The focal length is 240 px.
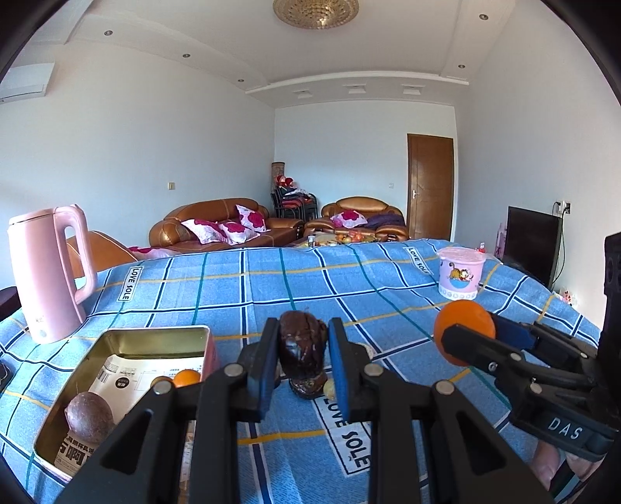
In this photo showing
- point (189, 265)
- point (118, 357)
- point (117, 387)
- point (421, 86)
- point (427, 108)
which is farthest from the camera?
point (427, 108)

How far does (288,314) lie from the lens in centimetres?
11.8

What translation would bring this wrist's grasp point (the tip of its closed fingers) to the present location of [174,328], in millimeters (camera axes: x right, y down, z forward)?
(-145, 37, 101)

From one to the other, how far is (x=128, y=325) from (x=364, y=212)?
3.773m

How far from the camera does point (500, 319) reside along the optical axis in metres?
0.125

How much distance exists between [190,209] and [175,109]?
4.448ft

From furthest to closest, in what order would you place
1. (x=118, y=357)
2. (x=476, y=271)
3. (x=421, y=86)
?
(x=421, y=86), (x=476, y=271), (x=118, y=357)

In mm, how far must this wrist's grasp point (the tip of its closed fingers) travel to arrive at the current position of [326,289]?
292

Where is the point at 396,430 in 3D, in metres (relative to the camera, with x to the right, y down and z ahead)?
(0.026, 0.046, 0.051)

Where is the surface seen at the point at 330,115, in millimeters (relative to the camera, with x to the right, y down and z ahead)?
(515, -2855, 3851)

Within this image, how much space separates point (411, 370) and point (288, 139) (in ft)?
15.817

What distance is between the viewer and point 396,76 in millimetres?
2513

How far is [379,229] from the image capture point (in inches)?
127.97

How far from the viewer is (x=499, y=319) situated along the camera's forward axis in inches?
4.91

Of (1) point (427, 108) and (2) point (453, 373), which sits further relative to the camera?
(1) point (427, 108)

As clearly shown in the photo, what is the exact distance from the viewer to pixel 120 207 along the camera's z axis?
1821 mm

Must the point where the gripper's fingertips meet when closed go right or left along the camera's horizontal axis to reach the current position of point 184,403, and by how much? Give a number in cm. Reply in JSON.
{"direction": "left", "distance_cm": 4.1}

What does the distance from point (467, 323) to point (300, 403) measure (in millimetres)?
160

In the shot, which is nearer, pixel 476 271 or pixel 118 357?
pixel 118 357

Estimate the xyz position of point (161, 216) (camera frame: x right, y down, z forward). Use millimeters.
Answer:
(-1641, -558, 2349)

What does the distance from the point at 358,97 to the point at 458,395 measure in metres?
4.728

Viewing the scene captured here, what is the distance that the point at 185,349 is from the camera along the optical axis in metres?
0.244

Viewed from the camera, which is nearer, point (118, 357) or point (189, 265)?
point (118, 357)

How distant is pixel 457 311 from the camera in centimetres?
12.6

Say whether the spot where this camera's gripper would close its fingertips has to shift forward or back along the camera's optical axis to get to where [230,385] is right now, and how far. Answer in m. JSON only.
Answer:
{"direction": "back", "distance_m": 0.059}

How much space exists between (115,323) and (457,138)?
4877 millimetres

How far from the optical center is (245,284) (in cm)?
41.1
